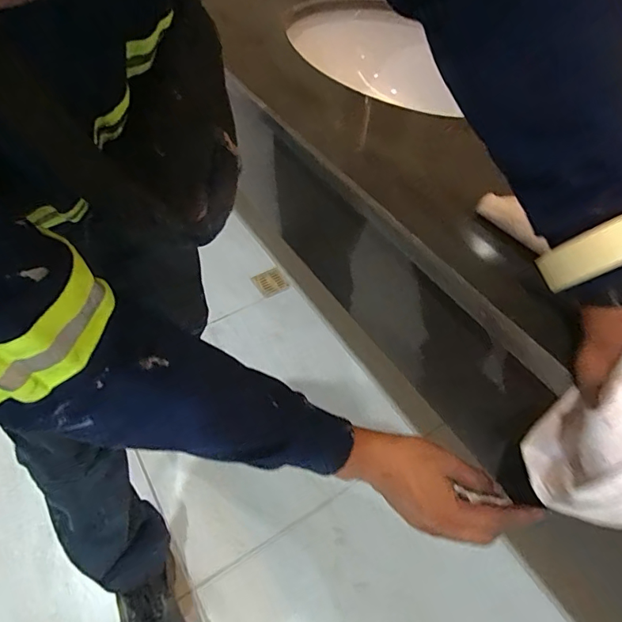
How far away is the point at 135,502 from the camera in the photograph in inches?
31.56

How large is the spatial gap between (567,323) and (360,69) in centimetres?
69.7

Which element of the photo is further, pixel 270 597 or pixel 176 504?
pixel 176 504

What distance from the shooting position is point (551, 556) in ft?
3.183

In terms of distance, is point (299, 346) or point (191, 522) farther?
point (299, 346)

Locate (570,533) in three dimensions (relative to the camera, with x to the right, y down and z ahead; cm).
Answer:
(54.8, 46.9, 96.2)

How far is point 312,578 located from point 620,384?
2.868 feet

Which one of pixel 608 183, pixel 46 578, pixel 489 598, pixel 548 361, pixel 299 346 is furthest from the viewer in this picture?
pixel 299 346

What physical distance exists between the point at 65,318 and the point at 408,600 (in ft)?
2.936

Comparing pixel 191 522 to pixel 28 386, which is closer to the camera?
pixel 28 386

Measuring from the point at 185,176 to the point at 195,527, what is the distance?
875 millimetres

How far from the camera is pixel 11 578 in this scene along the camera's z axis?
0.960m

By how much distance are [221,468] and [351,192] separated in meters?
0.768

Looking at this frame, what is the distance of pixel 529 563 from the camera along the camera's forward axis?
3.215 feet

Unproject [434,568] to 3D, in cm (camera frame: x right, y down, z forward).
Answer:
(24.3, 50.6, 89.7)

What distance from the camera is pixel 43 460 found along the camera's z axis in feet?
2.011

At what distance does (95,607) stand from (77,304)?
94.4 centimetres

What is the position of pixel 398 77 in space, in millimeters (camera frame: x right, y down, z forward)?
(163, -437, 853)

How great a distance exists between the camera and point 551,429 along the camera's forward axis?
12.54 inches

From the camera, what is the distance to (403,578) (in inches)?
35.88

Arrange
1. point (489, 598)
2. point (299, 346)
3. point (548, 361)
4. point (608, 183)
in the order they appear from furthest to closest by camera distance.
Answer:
point (299, 346) → point (489, 598) → point (548, 361) → point (608, 183)

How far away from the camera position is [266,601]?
92.7 centimetres

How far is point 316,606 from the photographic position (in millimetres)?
918
